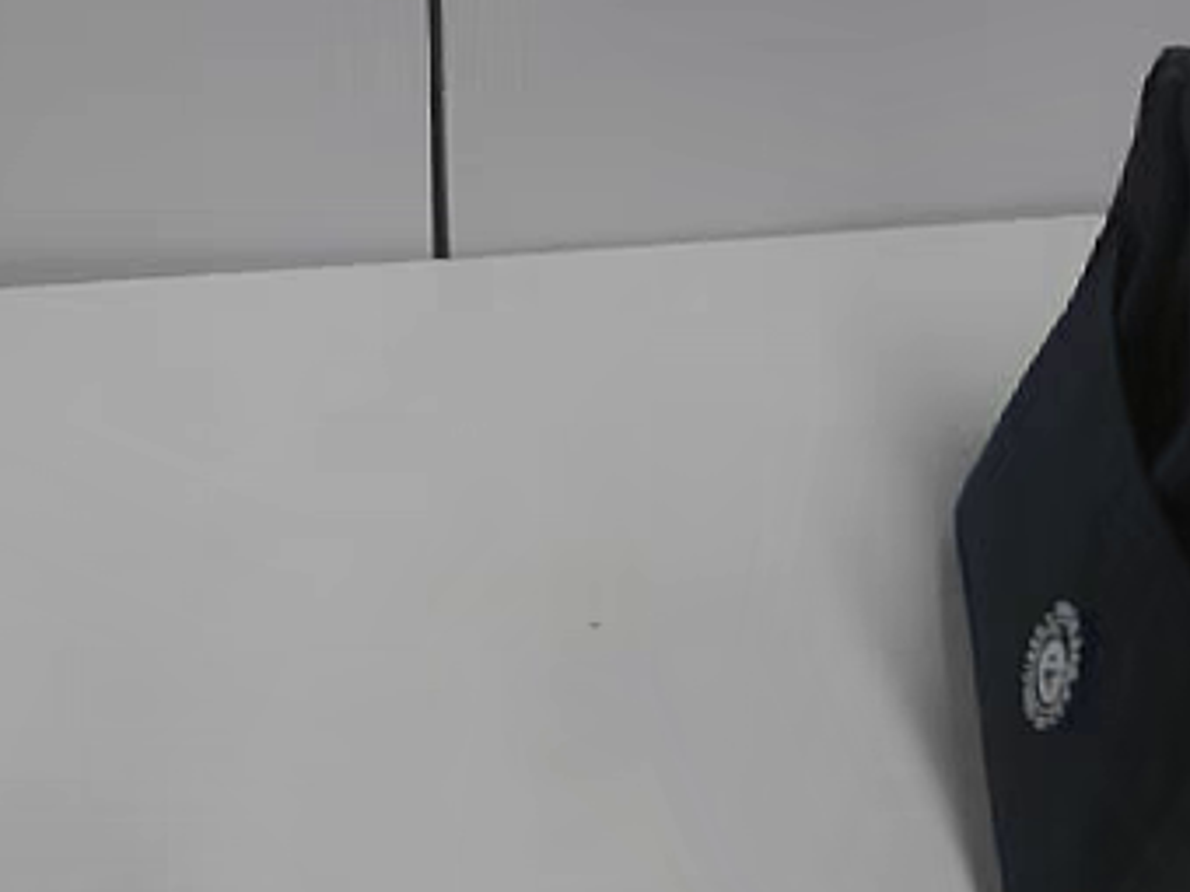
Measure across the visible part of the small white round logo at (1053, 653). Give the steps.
Actual span ≈ 3.4 cm
Edge pixels: (1053, 610), (1053, 729)
Span in pixels = 729 − 610 = 119 px
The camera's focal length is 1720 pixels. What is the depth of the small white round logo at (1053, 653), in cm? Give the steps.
Depth = focal length × actual span / span in pixels = 1720 × 3.4 / 119 = 49.1 cm
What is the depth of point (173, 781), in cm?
53.2
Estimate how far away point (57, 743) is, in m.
0.544
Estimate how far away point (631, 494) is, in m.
0.654
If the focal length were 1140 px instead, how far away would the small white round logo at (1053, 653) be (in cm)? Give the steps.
Depth = focal length × actual span / span in pixels = 1140 × 3.4 / 119 = 32.6 cm
